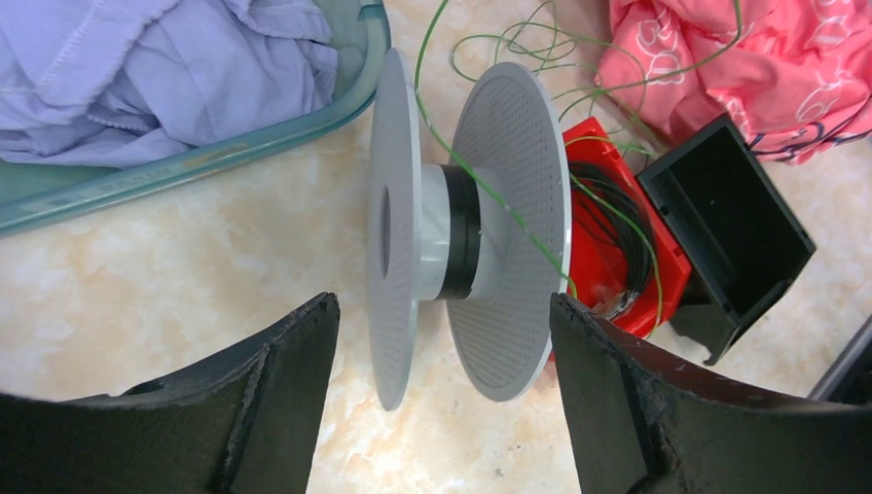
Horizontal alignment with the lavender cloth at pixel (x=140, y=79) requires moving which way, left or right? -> left
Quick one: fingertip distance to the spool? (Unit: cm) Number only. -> 8.7
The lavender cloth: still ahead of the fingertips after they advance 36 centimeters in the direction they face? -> no
